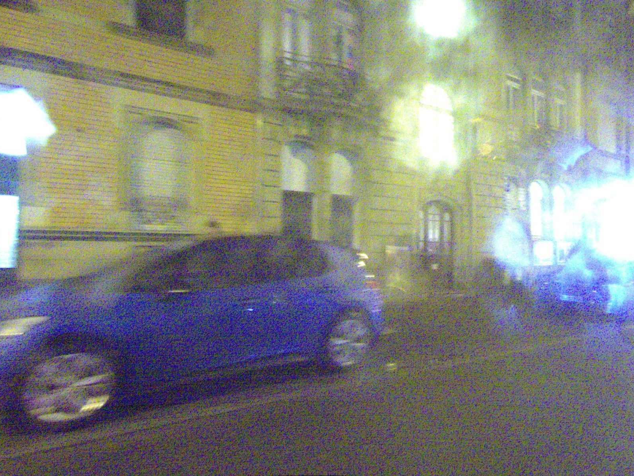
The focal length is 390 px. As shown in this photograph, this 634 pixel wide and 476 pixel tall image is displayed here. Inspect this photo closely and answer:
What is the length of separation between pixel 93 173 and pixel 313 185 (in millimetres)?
4413

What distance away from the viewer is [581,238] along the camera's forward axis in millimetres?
12263

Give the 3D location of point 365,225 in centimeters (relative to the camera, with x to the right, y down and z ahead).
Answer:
(118, -30, 953)

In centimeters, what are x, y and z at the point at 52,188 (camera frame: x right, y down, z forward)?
(-425, -76, 624)

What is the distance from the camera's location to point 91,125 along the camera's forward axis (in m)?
6.52

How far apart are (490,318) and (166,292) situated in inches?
255

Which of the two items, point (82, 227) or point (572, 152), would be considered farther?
point (572, 152)

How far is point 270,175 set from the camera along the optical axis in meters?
8.15

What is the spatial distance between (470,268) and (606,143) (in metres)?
10.0

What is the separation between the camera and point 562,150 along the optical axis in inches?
567

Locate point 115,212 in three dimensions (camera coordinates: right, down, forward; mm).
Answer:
(-3470, -424, 6693)

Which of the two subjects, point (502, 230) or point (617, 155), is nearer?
point (502, 230)

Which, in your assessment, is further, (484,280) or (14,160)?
(484,280)

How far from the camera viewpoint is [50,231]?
20.2ft

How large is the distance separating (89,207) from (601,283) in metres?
9.97

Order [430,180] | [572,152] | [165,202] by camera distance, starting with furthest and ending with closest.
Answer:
[572,152] → [430,180] → [165,202]

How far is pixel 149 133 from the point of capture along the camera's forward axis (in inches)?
284

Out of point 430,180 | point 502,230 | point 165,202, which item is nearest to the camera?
point 165,202

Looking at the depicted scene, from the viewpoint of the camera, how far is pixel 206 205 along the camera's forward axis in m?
7.50

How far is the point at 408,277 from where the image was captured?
10044mm

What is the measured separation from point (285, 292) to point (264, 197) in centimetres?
432

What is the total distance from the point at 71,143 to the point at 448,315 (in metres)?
7.54

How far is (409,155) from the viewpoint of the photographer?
10.2 meters
